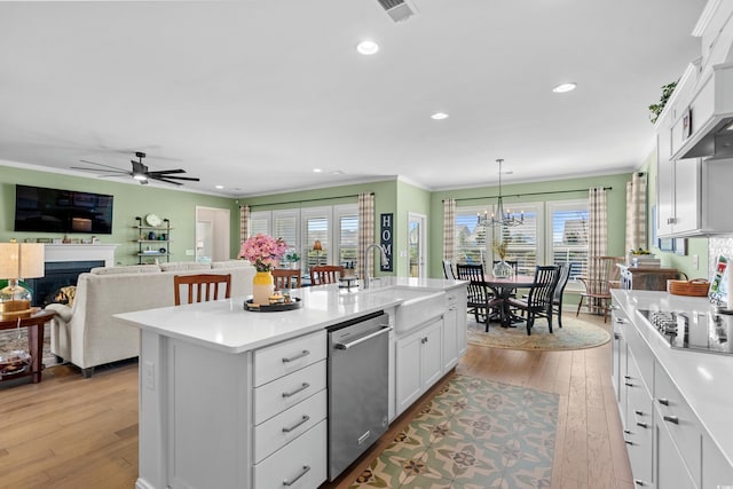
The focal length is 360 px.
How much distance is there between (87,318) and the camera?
11.1ft

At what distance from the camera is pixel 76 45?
2.49 metres

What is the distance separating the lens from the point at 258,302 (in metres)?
2.11

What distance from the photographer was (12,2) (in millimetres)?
2064

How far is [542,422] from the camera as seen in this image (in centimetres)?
261

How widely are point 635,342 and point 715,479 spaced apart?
3.91 feet

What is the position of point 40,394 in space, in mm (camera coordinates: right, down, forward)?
(-2788, 1284, 3055)

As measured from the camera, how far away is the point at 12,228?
5.88 meters

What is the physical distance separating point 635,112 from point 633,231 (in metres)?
2.72

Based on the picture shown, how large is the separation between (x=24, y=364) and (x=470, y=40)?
4.78 meters

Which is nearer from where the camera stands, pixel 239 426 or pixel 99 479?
pixel 239 426

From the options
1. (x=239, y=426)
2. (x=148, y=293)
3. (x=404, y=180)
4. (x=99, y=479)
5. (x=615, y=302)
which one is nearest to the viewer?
(x=239, y=426)

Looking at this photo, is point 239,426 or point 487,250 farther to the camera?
point 487,250

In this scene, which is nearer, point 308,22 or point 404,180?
point 308,22

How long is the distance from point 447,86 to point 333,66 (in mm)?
1021

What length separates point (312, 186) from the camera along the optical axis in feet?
26.3

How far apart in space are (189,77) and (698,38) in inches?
146

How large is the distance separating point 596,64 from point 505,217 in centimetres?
387

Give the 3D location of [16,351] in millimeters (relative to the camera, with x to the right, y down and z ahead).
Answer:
(-3694, 1125, 3770)

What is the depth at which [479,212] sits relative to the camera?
7703 millimetres

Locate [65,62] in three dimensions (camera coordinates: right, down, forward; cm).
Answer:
(-229, -139, 272)

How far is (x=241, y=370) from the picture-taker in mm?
1417

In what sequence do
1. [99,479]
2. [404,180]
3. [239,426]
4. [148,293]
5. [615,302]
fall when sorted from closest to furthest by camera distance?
[239,426] → [99,479] → [615,302] → [148,293] → [404,180]
